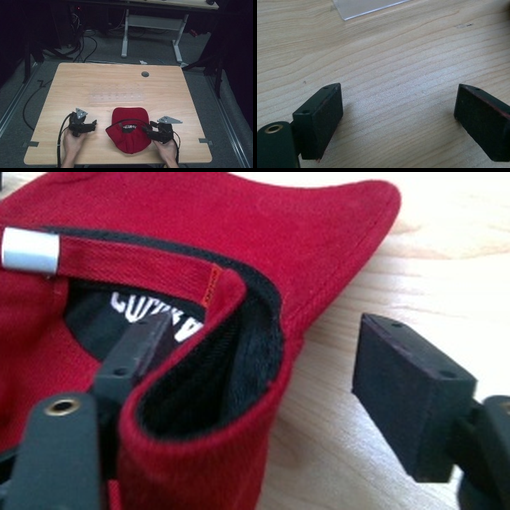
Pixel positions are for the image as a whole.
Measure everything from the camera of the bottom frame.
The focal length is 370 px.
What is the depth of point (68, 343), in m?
0.18
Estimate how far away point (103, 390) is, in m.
0.07
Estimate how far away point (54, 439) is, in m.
0.06
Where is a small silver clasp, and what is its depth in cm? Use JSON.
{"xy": [29, 250], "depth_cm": 15.9}
